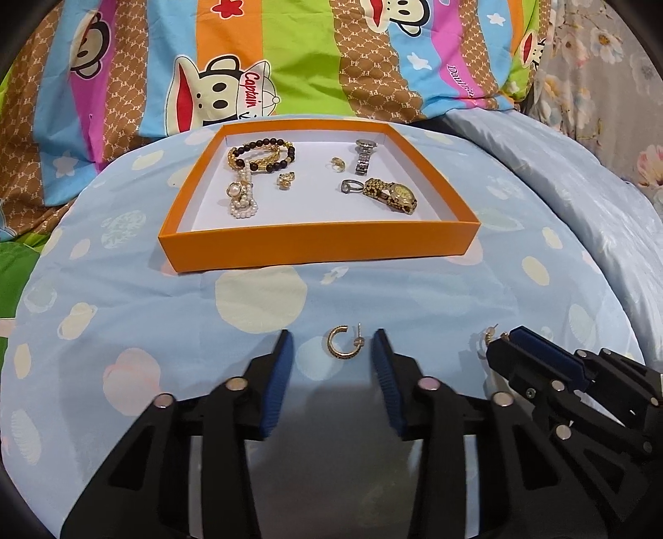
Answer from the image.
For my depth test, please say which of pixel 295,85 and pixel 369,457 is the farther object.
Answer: pixel 295,85
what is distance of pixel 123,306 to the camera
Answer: around 12.6 cm
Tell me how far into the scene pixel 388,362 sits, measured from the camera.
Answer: around 9.4 cm
